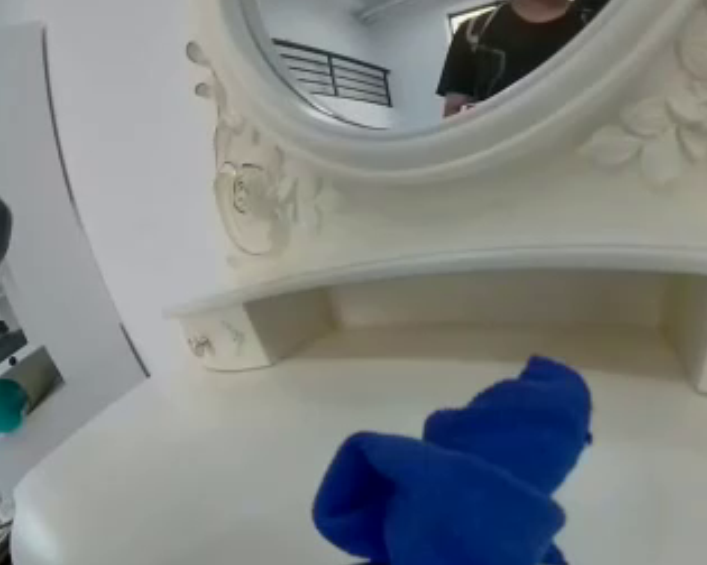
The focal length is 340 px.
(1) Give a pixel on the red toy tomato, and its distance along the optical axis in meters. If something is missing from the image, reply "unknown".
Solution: unknown
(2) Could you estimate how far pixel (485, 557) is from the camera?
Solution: 0.052 m.
